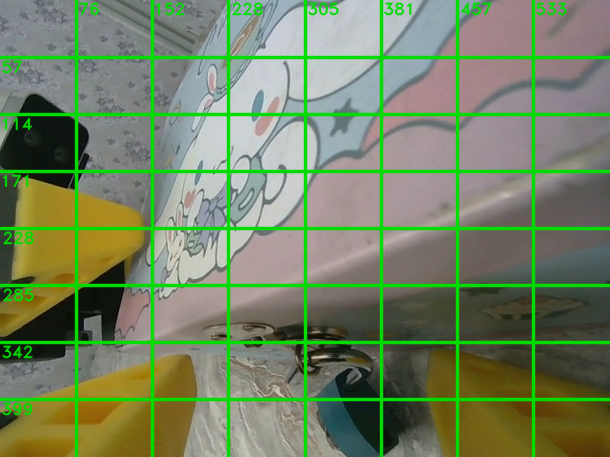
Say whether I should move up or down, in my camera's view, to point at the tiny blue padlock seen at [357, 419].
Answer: down
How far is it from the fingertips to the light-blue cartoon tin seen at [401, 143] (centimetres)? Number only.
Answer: 7
